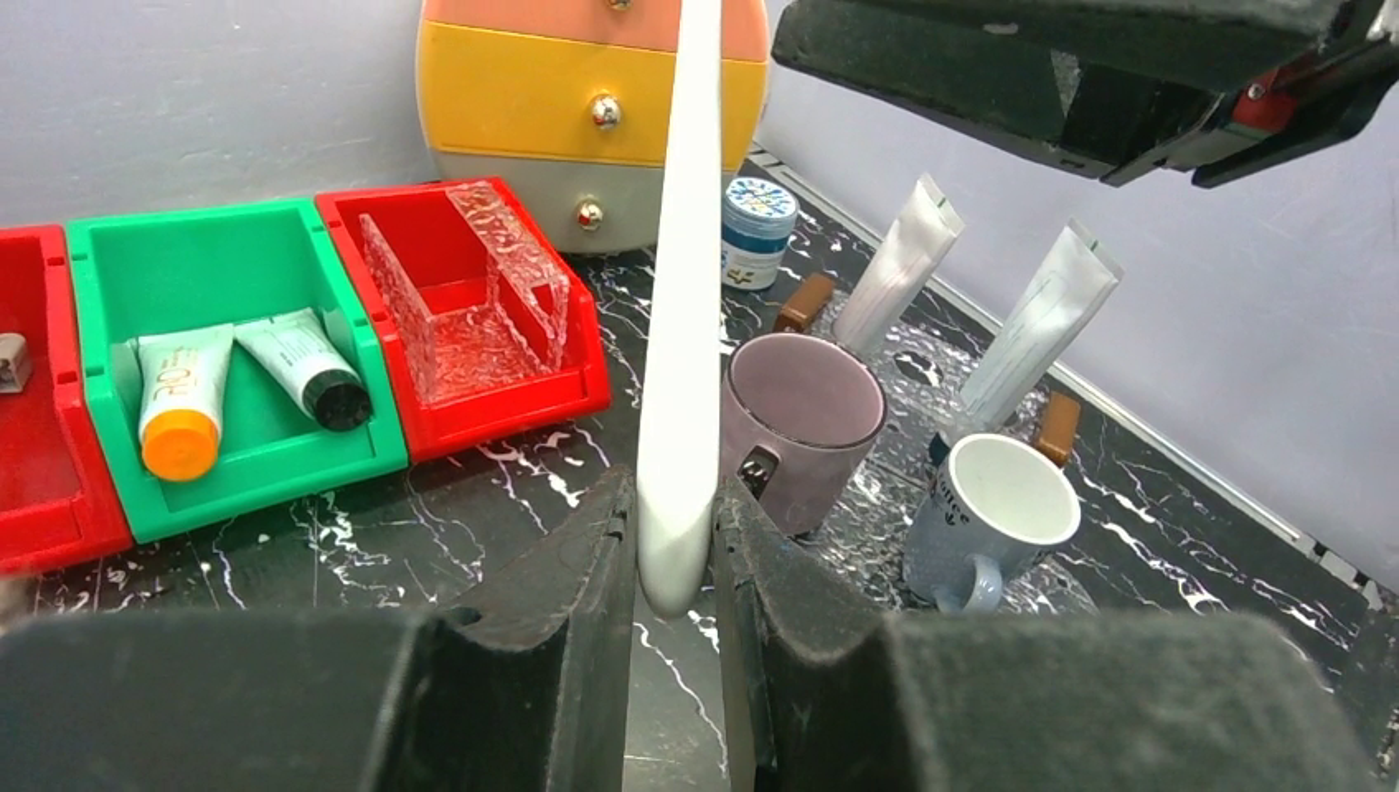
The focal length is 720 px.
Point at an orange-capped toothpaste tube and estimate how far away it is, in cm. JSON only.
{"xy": [182, 355], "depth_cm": 36.9}
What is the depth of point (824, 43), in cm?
15.2
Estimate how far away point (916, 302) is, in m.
0.633
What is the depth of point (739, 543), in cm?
10.1
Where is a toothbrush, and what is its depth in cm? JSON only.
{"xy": [677, 444], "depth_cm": 13.1}
